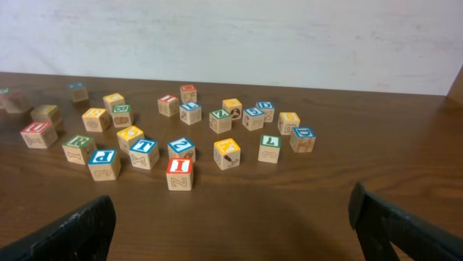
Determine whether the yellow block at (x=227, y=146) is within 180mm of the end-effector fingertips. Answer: No.
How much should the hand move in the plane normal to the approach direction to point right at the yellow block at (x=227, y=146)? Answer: 4mm left; 90mm down.
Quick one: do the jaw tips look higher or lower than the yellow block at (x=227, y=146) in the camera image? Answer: Lower.
